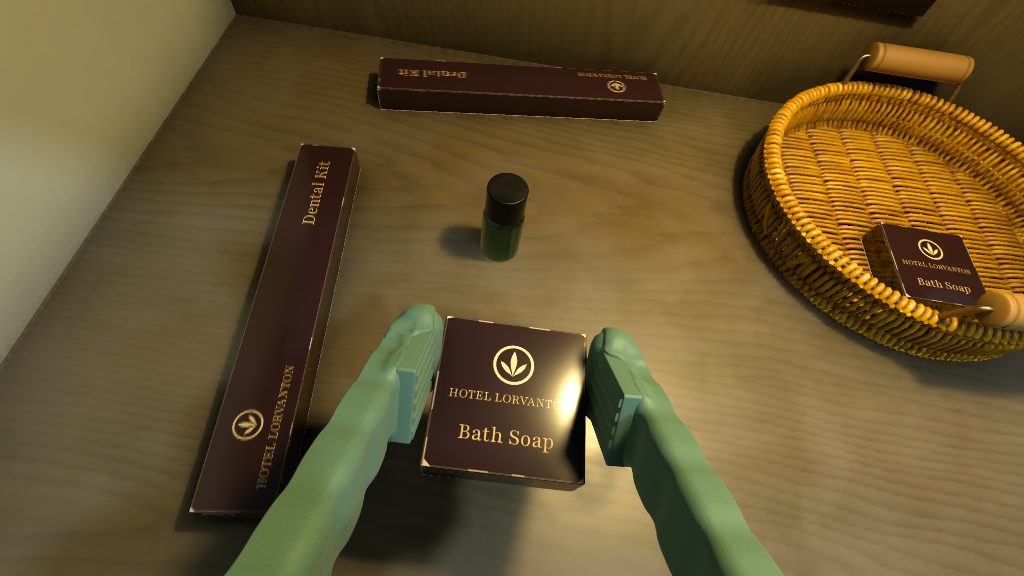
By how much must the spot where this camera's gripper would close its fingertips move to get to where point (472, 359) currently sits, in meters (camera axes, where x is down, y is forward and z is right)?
(-0.001, -0.005, -0.014)

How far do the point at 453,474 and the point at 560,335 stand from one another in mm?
61

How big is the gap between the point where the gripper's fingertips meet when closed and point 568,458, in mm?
39

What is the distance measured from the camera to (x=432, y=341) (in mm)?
156

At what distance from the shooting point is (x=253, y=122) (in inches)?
12.35

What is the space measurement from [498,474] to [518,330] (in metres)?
0.051

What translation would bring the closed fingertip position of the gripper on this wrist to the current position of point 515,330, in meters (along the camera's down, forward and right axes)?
(-0.010, 0.003, 0.001)

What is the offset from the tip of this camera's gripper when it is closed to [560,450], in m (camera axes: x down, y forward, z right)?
(0.027, -0.016, 0.015)

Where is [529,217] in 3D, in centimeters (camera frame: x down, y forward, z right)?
(-4.4, 30.0, 1.1)

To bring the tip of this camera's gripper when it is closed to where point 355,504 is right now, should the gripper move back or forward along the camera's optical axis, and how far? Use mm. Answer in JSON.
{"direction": "back", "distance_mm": 70}

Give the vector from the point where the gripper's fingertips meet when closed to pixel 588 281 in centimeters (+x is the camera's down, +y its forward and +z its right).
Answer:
(-3.0, 10.7, 4.4)

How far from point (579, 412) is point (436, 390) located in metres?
0.049

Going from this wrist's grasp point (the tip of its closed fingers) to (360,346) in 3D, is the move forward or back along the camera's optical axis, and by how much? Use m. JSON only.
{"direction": "forward", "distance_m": 0.072}

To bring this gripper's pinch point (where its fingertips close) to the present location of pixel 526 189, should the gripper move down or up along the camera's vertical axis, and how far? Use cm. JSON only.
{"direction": "up", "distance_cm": 7.5}

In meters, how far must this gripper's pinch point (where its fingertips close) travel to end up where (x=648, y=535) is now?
0.114

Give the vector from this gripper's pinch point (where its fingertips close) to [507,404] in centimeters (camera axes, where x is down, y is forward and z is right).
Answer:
(1.3, -1.1, -0.2)

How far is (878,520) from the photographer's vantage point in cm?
23.3

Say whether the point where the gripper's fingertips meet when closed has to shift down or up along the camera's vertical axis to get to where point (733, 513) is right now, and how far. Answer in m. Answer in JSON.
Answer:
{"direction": "down", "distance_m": 0.021}

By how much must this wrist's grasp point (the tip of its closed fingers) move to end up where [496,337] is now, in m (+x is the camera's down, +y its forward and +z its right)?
(-0.008, 0.001, -0.006)

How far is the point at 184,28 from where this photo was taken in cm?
31.2
